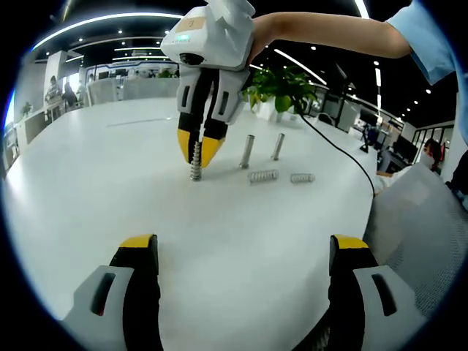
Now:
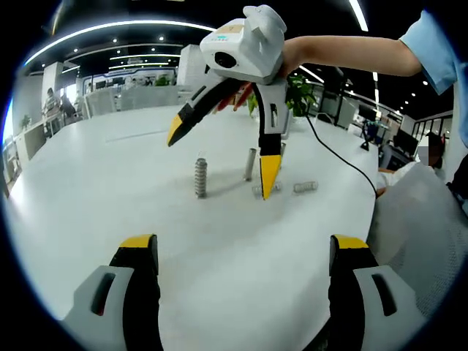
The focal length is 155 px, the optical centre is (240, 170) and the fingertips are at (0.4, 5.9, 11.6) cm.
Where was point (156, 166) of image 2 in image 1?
[153, 152]
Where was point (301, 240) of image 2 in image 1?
[298, 231]
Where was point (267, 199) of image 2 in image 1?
[264, 187]
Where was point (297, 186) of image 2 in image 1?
[294, 176]
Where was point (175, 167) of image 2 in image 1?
[172, 154]
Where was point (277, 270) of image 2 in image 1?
[273, 261]
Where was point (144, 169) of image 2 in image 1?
[141, 154]
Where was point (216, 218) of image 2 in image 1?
[211, 204]
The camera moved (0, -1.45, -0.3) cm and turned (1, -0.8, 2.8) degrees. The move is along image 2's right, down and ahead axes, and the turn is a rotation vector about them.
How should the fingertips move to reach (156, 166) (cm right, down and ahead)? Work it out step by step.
Same point in image 1: (153, 152)
Lens distortion: too large to triangulate
Depth by eye: about 27.4 cm
Right of the camera: about -16.6 cm
Down from the camera: about -0.9 cm
From the fingertips = (right, down, depth) - fingertips = (-16.6, -0.9, 27.4) - (0.4, 5.9, 11.6) = (-17.0, -6.8, 15.8) cm
Is that point where the fingertips would close? no
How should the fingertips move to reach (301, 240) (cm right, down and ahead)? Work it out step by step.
Same point in image 1: (298, 231)
Lens distortion: too large to triangulate
Depth by eye: about 17.2 cm
Right of the camera: about 7.8 cm
Down from the camera: about 8.9 cm
From the fingertips = (right, down, depth) - fingertips = (7.8, 8.9, 17.2) - (0.4, 5.9, 11.6) = (7.4, 3.0, 5.6) cm
Is that point where the fingertips would close? no
